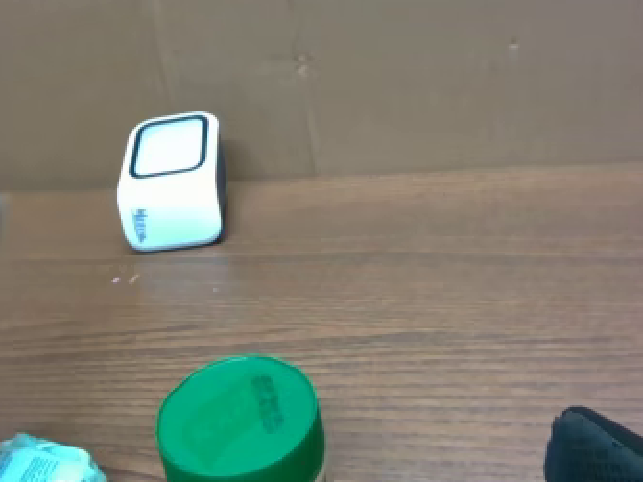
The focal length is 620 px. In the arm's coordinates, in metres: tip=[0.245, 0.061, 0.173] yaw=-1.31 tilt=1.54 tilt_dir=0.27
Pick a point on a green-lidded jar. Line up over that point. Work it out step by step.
Green-lidded jar: at (240, 421)
Going straight down, the gripper lands: below the image
Offset right in the image ≈ -0.024 m
Offset up in the image ≈ 0.110 m
Image right, in the arm's axes = (cos(yaw), sin(yaw)) = (cos(-1.31), sin(-1.31)) = (0.258, -0.966)
Image up, in the arm's axes = (-sin(yaw), cos(yaw)) = (0.966, 0.258)
Move = offset right · image right + offset up · image up = -0.024 · (0.258, -0.966) + 0.110 · (0.966, 0.258) = (0.100, 0.052) m
New position = tip + move = (0.245, 0.061) + (0.100, 0.052) = (0.345, 0.113) m
Length of the move = √(0.100² + 0.052²) = 0.113 m
Lined up before the move (within 0.02 m)? 0.113 ≥ 0.02, so no
